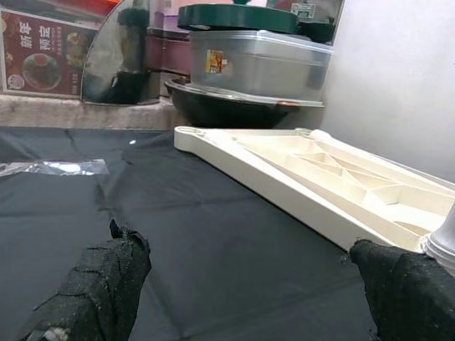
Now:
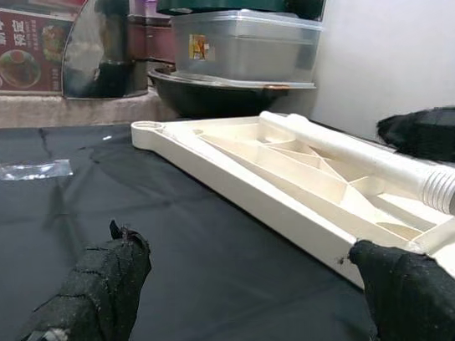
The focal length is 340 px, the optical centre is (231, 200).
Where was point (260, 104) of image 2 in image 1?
[272, 118]
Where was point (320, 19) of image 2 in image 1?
[331, 43]
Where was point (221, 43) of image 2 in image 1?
[238, 60]
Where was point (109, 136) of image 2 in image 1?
[134, 140]
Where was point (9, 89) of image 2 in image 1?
[30, 90]
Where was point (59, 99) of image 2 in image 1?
[77, 102]
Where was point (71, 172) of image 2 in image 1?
[107, 171]
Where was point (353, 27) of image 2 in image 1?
[361, 53]
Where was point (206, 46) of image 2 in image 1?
[224, 61]
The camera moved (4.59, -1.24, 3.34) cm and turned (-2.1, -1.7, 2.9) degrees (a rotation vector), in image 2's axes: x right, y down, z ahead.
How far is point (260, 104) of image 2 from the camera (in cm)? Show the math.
In image 1: (272, 118)
Lens distortion: small
Corrected for the turn = (272, 118) rotated by (2.1, 1.7, -2.9) degrees = (278, 102)
Disparity in x = 278 - 260 = 18 px
Pixels from centre = 278 - 231 = 47 px
Depth = (focal length * move right - pixels from centre * move ahead) / disparity = (340 * 4.59 - 47 * 3.34) / 18 = (1560.6 - 156.98) / 18 = 1403.62 / 18 = 78.0 cm
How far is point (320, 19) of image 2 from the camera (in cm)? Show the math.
In image 1: (331, 43)
Lens distortion: small
Corrected for the turn = (331, 43) rotated by (2.1, 1.7, -2.9) degrees = (335, 21)
Disparity in x = 335 - 320 = 15 px
Pixels from centre = 335 - 231 = 104 px
Depth = (focal length * move right - pixels from centre * move ahead) / disparity = (340 * 4.59 - 104 * 3.34) / 15 = (1560.6 - 347.36) / 15 = 1213.24 / 15 = 80.9 cm
